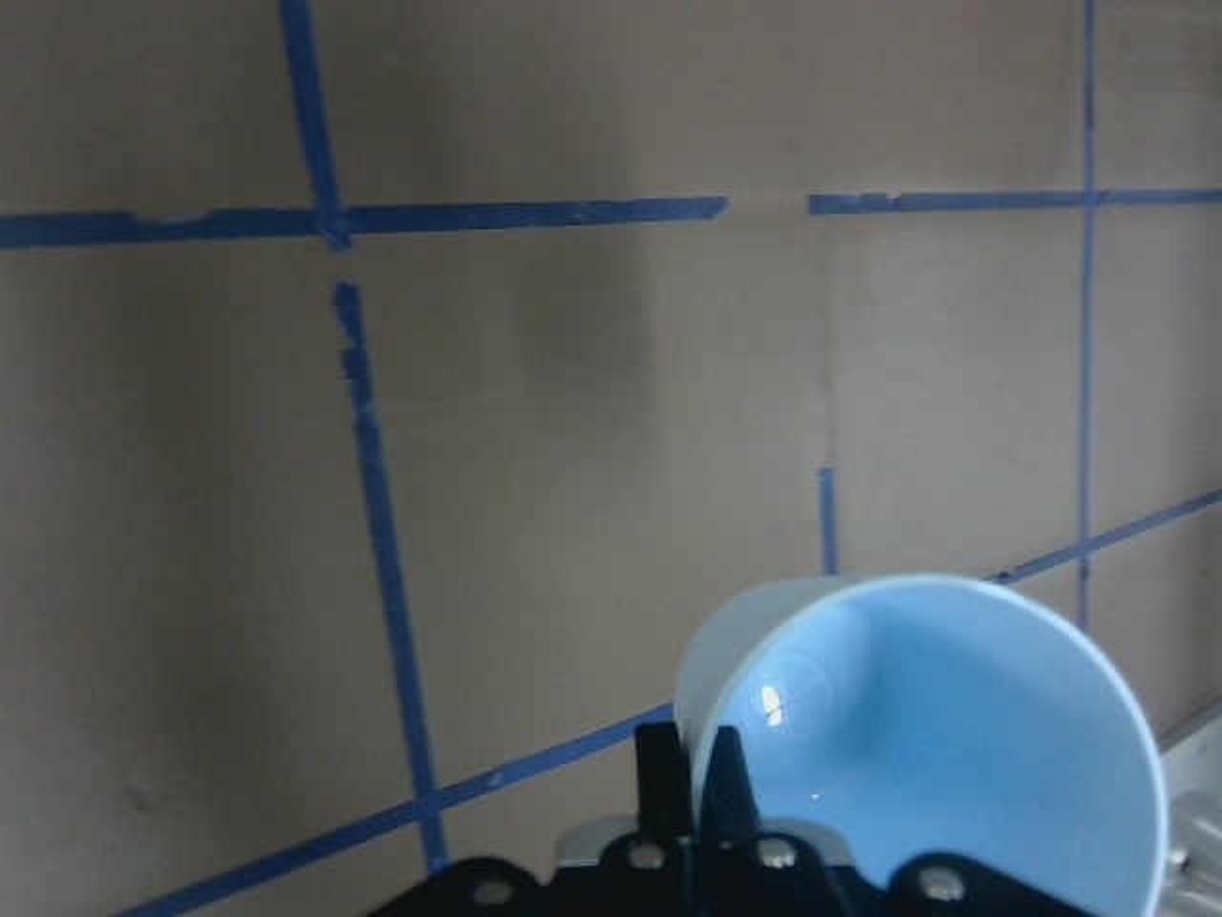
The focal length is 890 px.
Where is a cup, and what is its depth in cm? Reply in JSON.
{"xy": [913, 715], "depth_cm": 21.3}
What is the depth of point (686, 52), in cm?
39.4
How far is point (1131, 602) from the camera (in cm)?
67.3
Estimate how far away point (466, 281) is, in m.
0.354
